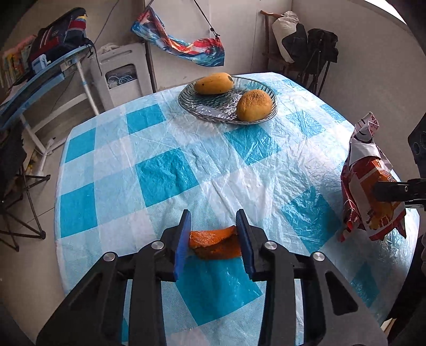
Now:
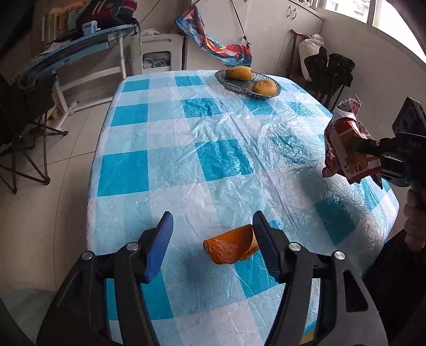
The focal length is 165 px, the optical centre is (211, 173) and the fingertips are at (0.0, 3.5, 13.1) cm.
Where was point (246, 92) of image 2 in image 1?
[230, 121]
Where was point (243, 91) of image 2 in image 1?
[224, 120]
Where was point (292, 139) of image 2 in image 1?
[310, 201]
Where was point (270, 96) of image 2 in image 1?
[266, 118]
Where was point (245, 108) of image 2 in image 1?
[232, 153]
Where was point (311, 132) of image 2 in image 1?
[329, 164]
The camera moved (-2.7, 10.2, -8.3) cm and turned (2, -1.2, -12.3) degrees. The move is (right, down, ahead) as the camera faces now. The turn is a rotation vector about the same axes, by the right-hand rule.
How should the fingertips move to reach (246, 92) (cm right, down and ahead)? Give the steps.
Match in image 1: (230, 121)
Lens distortion: too large to triangulate
Depth by eye ≈ 28.2 cm
Right of the camera ≈ 6.7 cm
Down from the camera ≈ -15.3 cm
From the fingertips = (right, down, depth) − fingertips = (6.7, -15.3, 28.2) − (0.0, 3.5, 13.1) = (6.7, -18.8, 15.1) cm
Would the fingertips close on that exact spot? no
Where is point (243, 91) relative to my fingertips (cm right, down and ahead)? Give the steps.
Match in image 1: (224, 120)
Lens distortion: too large to triangulate
Depth by eye ≈ 28.3 cm
Right of the camera ≈ 6.0 cm
Down from the camera ≈ -15.5 cm
From the fingertips = (right, down, depth) − fingertips = (6.0, -15.5, 28.3) − (0.0, 3.5, 13.1) = (6.0, -19.0, 15.2) cm
Would the fingertips close on that exact spot? no
